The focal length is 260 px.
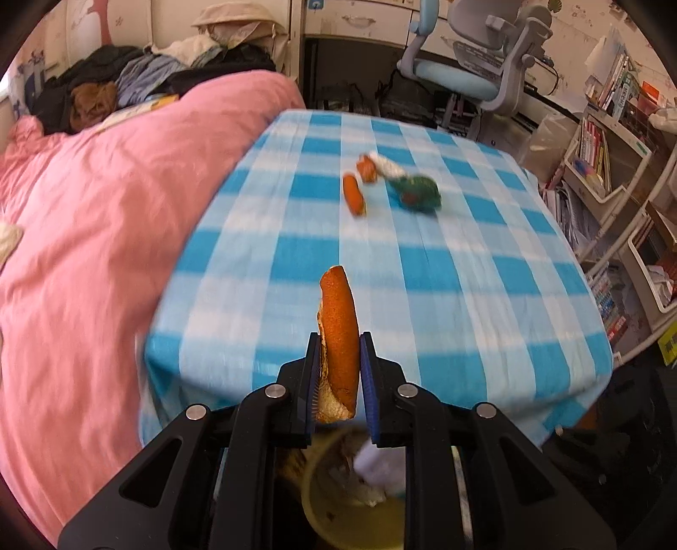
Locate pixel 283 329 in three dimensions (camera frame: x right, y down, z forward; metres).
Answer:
(-0.037, 0.038, 0.177)

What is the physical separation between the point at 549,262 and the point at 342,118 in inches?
16.53

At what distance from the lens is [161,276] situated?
19.1 centimetres

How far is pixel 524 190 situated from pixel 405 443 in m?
0.474

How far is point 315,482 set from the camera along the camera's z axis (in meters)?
0.386

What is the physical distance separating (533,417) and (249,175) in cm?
44.3

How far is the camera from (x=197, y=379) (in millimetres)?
153

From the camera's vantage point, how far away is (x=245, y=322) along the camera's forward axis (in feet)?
0.581

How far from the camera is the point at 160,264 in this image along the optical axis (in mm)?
194

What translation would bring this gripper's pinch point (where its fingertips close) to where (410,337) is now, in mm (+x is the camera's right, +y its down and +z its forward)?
(54, 11, 53)

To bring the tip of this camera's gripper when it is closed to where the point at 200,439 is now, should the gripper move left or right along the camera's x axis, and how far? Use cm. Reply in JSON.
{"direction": "left", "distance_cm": 3.7}

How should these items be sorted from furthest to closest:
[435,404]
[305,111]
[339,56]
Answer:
[339,56] → [305,111] → [435,404]

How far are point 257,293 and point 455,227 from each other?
0.221m

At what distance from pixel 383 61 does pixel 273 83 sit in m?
1.101

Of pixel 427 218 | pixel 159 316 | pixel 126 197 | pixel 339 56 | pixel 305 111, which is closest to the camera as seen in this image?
pixel 159 316

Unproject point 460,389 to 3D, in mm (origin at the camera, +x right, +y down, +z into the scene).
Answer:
(89, 82, 160)

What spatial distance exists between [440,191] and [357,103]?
1185 millimetres

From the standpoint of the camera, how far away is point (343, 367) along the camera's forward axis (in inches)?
4.25

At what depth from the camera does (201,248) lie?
21.4 cm

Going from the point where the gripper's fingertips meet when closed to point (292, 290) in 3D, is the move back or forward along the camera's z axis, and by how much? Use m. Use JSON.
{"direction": "forward", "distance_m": 0.068}

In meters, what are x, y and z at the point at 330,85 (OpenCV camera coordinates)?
(-0.036, -1.140, 1.260)

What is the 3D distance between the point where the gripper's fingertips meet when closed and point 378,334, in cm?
6.2

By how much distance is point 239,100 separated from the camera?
38.6cm

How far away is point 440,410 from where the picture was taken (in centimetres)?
6.8

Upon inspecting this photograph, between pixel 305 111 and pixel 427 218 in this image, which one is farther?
pixel 305 111

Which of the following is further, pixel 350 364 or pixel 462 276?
pixel 462 276

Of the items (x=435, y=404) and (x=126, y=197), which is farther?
(x=126, y=197)
